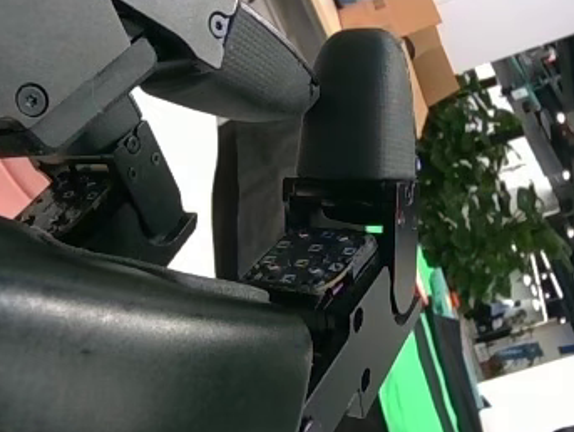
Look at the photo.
Q1. Depth to point column 538, row 116, please. No need to be exact.
A1. about 4.7 m

Q2. which one closer to camera, point column 476, row 282 or point column 29, row 19?
A2. point column 29, row 19

Q3. Estimate depth: point column 524, row 295. No need to be exact.
A3. about 4.8 m

Q4. What's the distance to point column 469, row 99 from the camera position? No need to be exact.
A4. about 4.4 m

Q5. What depth would a depth sensor at the camera report for point column 471, row 64? No need to be exact.
A5. about 2.7 m

Q6. Is the separation between point column 514, row 193 and the camera under 9 m? True or false?
A6. true

Q7. Can you estimate how far point column 514, row 193 is from point column 469, row 99? No need to be exact.
A7. about 0.7 m

